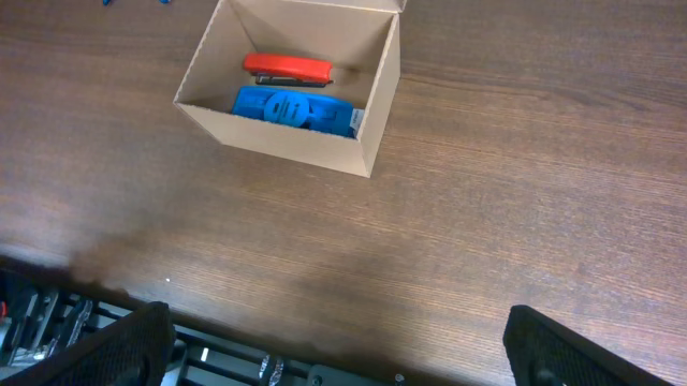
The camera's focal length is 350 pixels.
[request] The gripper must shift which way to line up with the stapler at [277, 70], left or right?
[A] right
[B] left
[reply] B
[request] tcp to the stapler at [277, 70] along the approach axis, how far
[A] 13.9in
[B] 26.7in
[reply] A
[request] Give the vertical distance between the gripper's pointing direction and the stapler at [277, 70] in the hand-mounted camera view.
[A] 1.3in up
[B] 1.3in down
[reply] A
